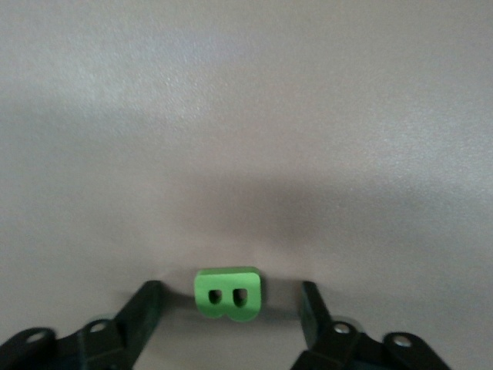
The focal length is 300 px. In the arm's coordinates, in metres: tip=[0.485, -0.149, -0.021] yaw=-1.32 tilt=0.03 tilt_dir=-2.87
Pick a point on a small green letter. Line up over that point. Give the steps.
Small green letter: at (228, 290)
Spot straight below the gripper: (230, 301)
Offset right in the image ≈ 0.001 m
Offset up in the image ≈ 0.017 m
Image right, in the arm's axes = (cos(yaw), sin(yaw)) = (cos(-1.32), sin(-1.32)) = (0.248, -0.969)
Image up, in the arm's axes = (-sin(yaw), cos(yaw)) = (0.969, 0.248)
Move = offset right × image right + offset up × image up = 0.001 × (0.248, -0.969) + 0.017 × (0.969, 0.248) = (0.017, 0.003) m
Goal = tip + move = (0.485, -0.149) + (0.017, 0.003) = (0.502, -0.146) m
Length of the move = √(0.017² + 0.003²) = 0.017 m
Lined up already (within 0.02 m)? 0.017 < 0.02, so yes
